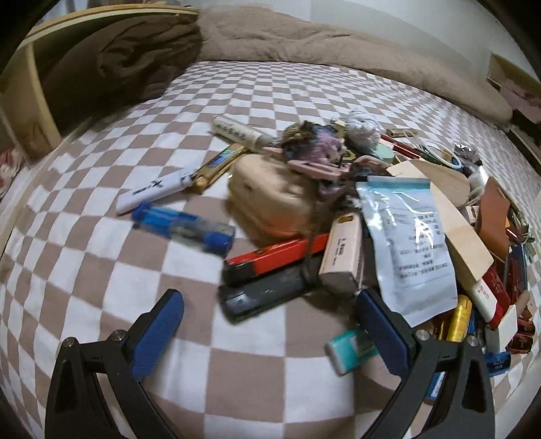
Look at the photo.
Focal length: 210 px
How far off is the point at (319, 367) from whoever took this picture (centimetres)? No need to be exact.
9 cm.
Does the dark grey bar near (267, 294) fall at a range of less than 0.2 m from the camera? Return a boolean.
True
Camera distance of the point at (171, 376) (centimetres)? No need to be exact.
8 cm.
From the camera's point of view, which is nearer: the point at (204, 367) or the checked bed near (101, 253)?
The point at (204, 367).
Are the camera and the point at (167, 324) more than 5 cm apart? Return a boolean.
True
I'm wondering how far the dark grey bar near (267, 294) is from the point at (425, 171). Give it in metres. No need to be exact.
0.20 m.
